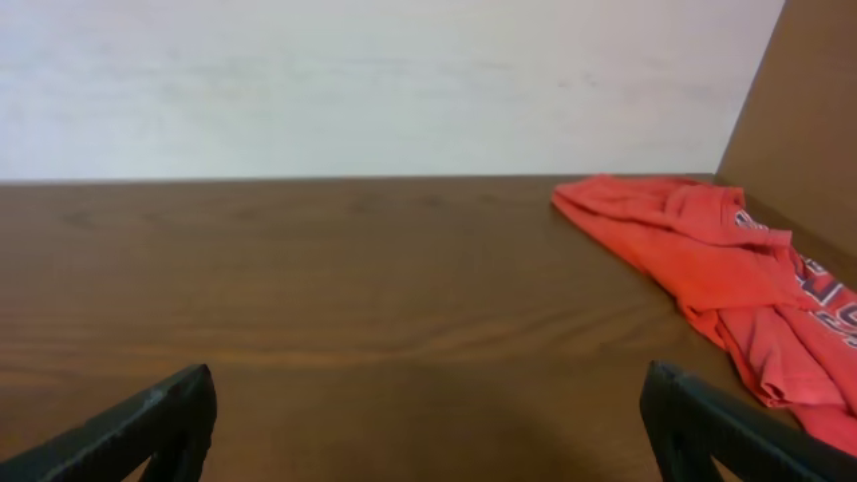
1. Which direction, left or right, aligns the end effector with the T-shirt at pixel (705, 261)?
Looks like right.
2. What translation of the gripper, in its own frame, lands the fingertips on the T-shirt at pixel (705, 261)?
Shift 27.9cm right, 12.9cm down and 31.5cm forward.
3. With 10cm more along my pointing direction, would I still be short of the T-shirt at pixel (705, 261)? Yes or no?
yes
